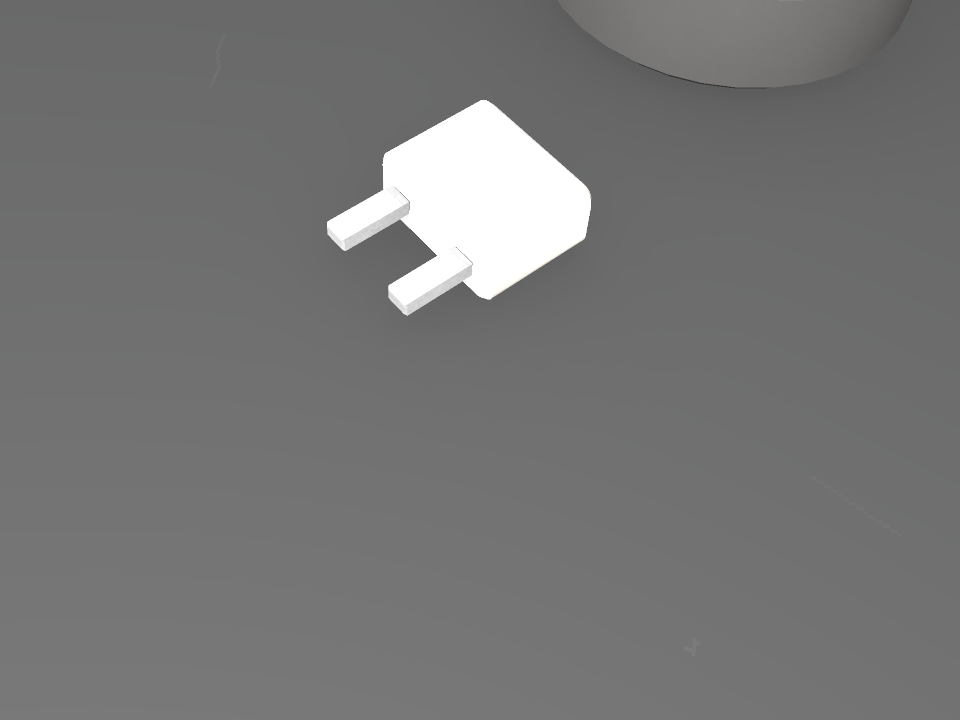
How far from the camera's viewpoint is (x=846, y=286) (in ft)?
0.90

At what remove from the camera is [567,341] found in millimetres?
262

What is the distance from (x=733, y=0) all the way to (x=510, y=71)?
0.06 metres

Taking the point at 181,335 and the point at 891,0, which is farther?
the point at 891,0

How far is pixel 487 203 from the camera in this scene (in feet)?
0.85

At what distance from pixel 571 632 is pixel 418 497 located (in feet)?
0.13

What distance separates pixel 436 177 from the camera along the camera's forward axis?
26.3 cm

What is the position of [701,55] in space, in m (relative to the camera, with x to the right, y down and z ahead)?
(0.054, -0.074, 0.297)

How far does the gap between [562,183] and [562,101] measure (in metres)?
0.05

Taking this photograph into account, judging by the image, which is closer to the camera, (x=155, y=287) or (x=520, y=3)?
(x=155, y=287)

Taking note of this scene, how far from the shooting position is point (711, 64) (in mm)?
298

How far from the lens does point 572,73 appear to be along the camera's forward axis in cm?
30.9

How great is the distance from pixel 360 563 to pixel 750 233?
120 mm

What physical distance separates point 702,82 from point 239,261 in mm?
123

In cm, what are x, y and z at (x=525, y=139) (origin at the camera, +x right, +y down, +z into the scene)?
(1.0, -4.9, 27.0)

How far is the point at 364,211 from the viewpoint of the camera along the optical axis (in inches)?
10.45

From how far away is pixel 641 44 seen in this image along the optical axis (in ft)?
0.99

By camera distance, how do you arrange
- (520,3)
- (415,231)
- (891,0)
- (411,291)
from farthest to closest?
1. (520,3)
2. (891,0)
3. (415,231)
4. (411,291)

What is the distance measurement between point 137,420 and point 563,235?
0.10 meters

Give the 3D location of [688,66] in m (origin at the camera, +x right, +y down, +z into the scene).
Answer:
(0.052, -0.073, 0.300)

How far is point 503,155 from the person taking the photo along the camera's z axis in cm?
26.7

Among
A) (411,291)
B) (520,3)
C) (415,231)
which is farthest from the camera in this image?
(520,3)
